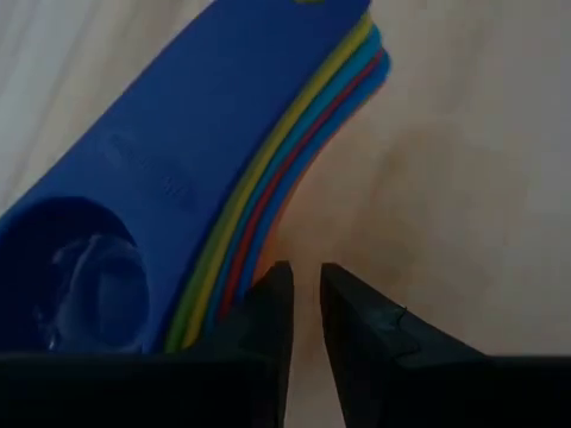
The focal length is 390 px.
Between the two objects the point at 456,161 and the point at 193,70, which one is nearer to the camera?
the point at 193,70

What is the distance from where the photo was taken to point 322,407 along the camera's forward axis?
13.4cm

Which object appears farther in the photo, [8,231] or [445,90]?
[445,90]

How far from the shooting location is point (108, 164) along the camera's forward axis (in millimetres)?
84

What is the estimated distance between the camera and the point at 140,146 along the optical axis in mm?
85

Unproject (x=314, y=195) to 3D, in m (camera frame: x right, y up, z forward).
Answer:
(0.011, 0.007, 0.145)

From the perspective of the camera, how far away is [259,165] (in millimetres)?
85

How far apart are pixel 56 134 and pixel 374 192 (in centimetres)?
15.3

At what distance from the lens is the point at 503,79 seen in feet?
0.437

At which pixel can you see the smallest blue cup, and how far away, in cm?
(73, 279), 9.8 cm

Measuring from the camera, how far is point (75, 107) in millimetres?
183

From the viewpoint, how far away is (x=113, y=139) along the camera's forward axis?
86 millimetres

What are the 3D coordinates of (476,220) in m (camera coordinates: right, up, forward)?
(0.064, -0.002, 0.129)

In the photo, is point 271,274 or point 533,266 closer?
point 271,274

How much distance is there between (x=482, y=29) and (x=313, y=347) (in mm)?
128

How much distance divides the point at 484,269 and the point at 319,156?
0.226 feet

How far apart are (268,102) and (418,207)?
74mm

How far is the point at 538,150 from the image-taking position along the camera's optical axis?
5.01 inches

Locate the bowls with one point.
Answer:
[249,272]
